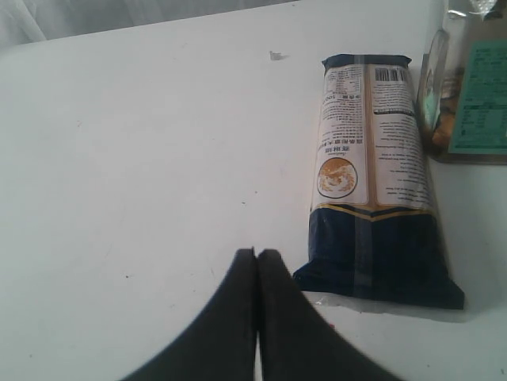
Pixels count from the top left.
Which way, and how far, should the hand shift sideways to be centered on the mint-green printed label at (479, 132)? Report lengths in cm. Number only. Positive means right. +16.8
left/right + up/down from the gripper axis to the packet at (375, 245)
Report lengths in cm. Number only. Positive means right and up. +7.4, -5.4
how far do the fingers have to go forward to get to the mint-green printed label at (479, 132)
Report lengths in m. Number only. 0.185
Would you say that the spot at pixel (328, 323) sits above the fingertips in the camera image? no
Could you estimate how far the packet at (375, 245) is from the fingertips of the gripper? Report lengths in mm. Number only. 143
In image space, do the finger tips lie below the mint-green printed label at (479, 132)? yes
